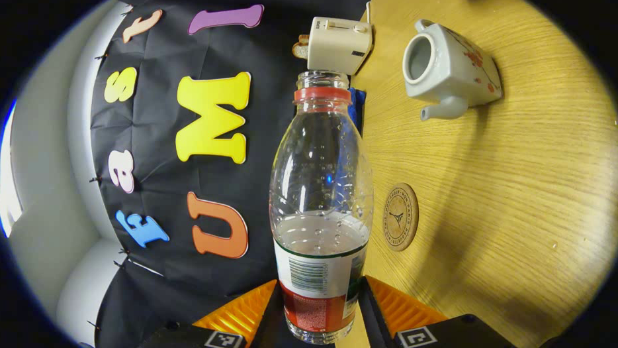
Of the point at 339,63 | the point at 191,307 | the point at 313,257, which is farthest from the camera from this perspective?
the point at 191,307

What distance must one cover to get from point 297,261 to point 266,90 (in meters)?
0.62

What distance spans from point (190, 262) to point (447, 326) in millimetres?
990

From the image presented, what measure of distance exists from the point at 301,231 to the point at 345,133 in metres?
0.05

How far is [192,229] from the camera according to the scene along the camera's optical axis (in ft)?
2.39

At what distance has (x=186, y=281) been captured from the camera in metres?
0.77

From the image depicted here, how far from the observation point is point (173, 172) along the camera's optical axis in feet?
2.26

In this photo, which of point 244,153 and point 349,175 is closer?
point 349,175

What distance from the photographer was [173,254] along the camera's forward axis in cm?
76.3

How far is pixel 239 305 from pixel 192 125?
712 millimetres

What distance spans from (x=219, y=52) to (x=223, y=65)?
0.226 ft

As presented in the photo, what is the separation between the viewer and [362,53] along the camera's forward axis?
0.40m

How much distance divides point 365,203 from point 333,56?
0.49 metres

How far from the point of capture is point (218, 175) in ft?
2.21

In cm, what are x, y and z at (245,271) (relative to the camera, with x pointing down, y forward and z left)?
(43.6, 74.0, 26.3)

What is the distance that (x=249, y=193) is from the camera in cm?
67.4

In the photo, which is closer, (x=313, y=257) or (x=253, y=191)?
(x=313, y=257)

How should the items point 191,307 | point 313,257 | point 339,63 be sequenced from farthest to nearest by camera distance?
point 191,307, point 339,63, point 313,257

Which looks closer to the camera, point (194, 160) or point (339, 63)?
point (339, 63)

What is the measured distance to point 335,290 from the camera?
0.09 m

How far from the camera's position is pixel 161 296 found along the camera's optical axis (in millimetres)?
653

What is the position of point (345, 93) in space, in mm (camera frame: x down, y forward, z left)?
(-45, 96, -17)

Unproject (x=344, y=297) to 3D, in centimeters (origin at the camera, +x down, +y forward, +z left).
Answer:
(7.5, 9.4, -1.8)
